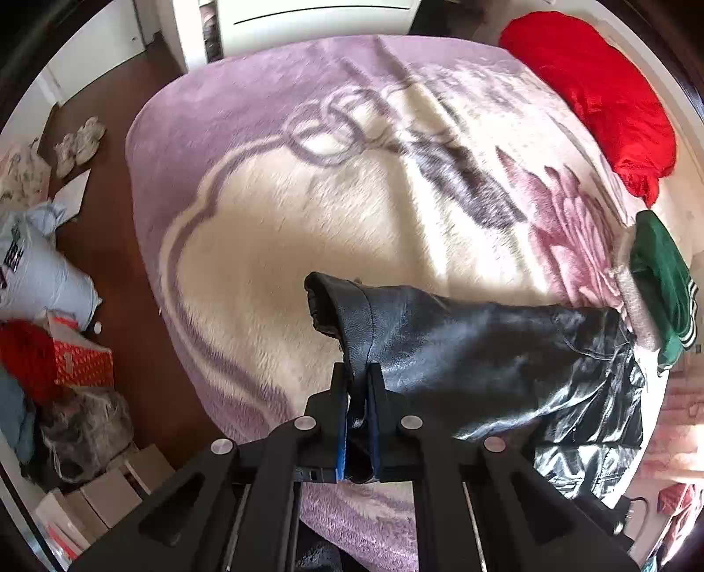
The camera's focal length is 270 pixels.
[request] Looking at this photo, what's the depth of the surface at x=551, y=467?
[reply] 0.206 m
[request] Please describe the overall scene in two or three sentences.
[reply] A bed covered with a purple and cream floral blanket fills most of the view, and a shiny black garment lies across it near a black gripper. Red and green fabric items rest along the right side of the bed. On the left, a dark brown floor holds a pair of pale shoes, several bags and other belongings.
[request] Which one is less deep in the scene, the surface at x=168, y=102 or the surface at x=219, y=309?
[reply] The surface at x=219, y=309
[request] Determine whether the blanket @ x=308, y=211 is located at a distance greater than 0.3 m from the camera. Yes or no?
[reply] No
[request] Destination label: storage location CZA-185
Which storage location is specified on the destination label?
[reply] The specified storage location is CZA-185.
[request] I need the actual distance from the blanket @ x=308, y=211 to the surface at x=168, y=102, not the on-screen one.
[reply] 0.308 m
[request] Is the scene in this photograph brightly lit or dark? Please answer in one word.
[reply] Bright
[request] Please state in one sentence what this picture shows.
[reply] The picture shows a black two-jawed gripper at a shiny black garment lying on a bed with a floral blanket.
